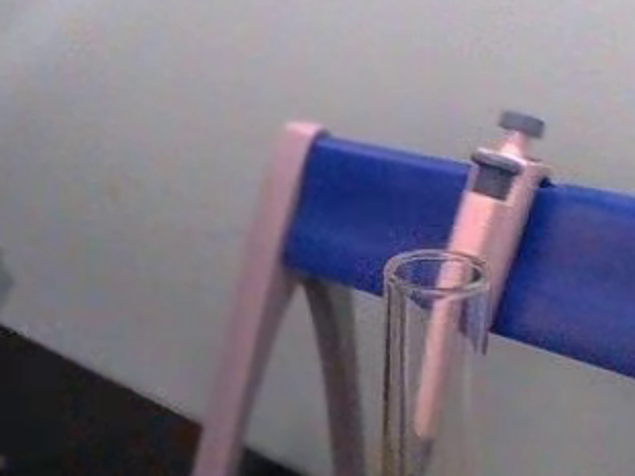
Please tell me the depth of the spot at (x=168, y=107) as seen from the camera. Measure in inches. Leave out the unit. 25.0
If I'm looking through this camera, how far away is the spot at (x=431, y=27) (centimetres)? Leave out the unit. 47.7
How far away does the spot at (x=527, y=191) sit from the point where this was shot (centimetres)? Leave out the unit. 31.3
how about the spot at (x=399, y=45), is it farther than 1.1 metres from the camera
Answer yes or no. no
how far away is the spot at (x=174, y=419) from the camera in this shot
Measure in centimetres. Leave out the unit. 66.1
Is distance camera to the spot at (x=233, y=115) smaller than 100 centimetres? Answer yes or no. yes
